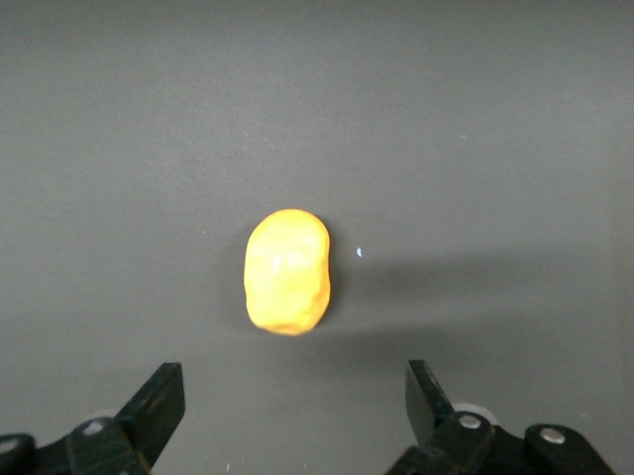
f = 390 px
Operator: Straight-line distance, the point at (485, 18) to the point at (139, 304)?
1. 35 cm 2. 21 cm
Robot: 1
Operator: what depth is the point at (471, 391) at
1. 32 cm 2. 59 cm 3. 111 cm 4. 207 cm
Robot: 1
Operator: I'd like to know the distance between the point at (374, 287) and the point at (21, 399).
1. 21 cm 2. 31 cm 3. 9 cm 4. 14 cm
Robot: 2
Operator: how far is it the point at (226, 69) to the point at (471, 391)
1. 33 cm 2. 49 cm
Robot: 1
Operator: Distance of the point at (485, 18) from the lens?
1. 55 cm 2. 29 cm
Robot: 2
